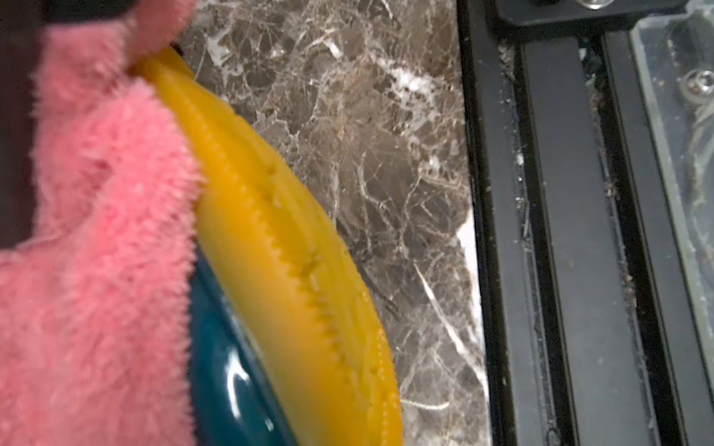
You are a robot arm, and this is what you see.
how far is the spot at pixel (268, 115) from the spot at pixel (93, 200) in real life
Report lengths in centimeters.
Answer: The vector from the spot at pixel (93, 200) to the spot at pixel (268, 115) has a length of 12.7cm.
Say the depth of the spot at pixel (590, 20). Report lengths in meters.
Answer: The camera sees the spot at pixel (590, 20) at a depth of 0.172m.
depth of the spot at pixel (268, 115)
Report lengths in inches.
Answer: Looking through the camera, the spot at pixel (268, 115) is about 7.5in away.
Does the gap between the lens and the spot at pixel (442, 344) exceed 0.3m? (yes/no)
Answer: no
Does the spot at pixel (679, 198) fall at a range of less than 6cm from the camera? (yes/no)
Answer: no
